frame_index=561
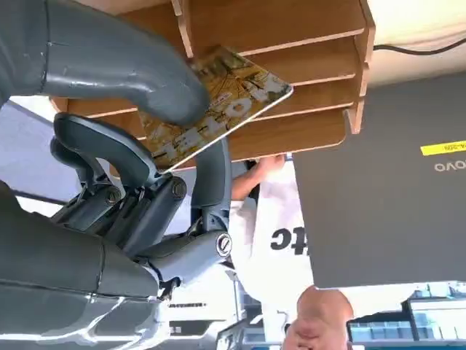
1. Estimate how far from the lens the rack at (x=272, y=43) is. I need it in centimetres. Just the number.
18.4
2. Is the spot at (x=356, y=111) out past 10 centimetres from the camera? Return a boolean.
True
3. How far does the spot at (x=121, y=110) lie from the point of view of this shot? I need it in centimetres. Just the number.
21.0
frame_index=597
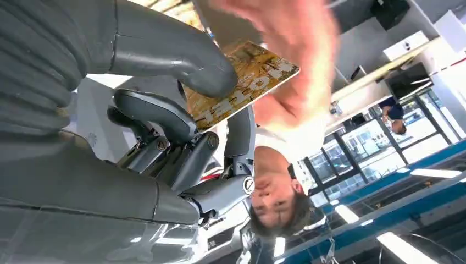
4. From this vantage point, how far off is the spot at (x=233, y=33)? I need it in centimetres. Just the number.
31.0
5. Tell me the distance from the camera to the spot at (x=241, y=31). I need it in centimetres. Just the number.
30.8
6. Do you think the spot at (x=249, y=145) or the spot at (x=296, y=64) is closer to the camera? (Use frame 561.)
spot at (x=296, y=64)
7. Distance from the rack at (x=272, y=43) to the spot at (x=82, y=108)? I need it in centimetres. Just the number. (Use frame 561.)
14.0
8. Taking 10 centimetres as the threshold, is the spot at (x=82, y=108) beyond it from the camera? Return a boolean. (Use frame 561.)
True
